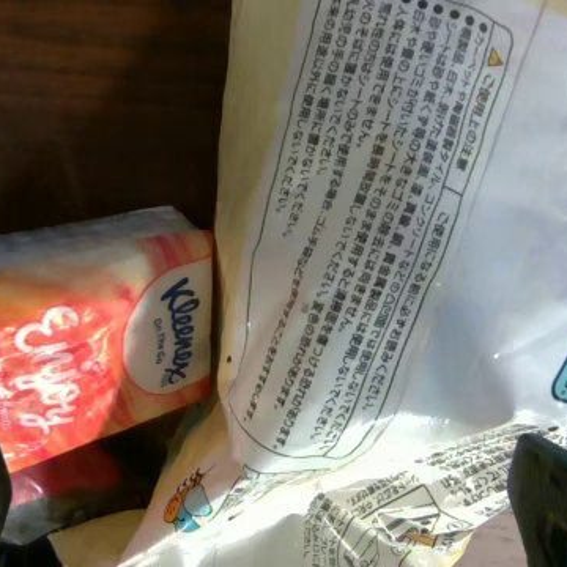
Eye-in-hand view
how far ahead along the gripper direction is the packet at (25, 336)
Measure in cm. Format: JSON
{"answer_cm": 1.6}
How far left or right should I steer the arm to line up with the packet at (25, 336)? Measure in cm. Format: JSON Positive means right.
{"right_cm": -4.6}
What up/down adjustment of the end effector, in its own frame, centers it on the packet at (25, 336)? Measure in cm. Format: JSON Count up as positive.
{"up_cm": 1.8}
